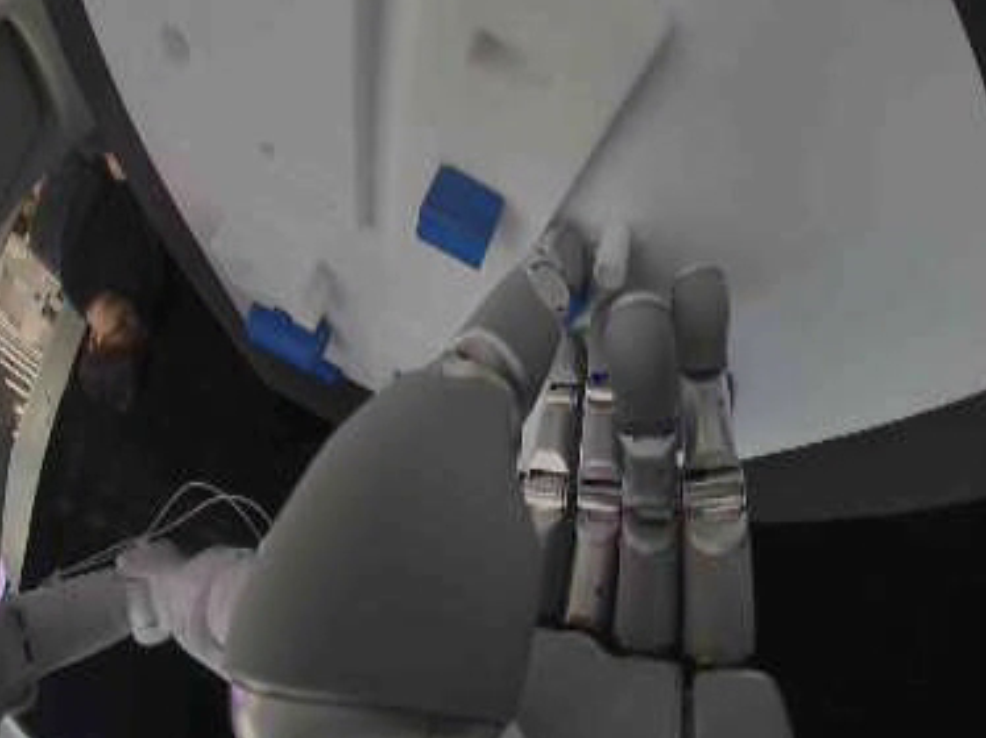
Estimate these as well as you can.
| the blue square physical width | 21 millimeters |
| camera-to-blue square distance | 91 millimeters |
